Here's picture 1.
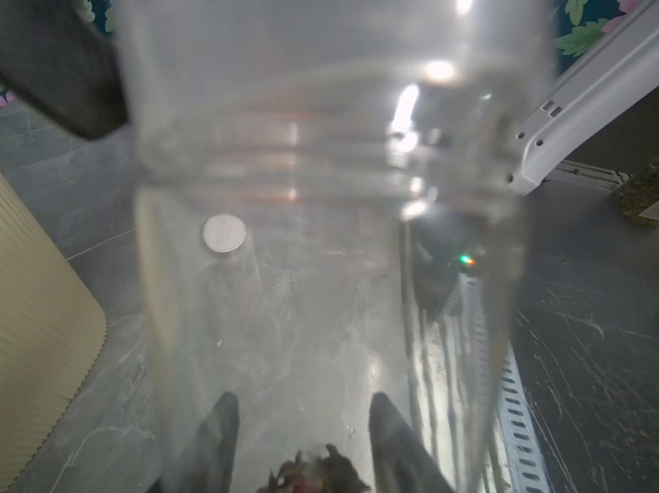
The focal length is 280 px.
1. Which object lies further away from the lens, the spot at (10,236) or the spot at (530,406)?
The spot at (530,406)
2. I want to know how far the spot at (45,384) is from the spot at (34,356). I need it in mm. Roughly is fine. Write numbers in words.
Forty millimetres
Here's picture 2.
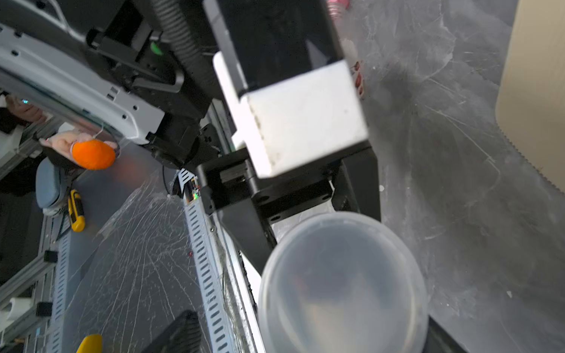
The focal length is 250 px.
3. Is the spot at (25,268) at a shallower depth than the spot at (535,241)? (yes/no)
No
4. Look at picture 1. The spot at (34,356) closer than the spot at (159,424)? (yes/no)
Yes
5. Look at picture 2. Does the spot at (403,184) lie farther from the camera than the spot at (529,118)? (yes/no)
Yes
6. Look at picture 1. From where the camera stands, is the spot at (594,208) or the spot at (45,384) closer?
The spot at (45,384)
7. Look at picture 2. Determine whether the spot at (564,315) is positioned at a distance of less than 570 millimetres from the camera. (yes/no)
Yes
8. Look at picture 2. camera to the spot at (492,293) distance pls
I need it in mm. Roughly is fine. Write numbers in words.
Two hundred fifty-nine millimetres
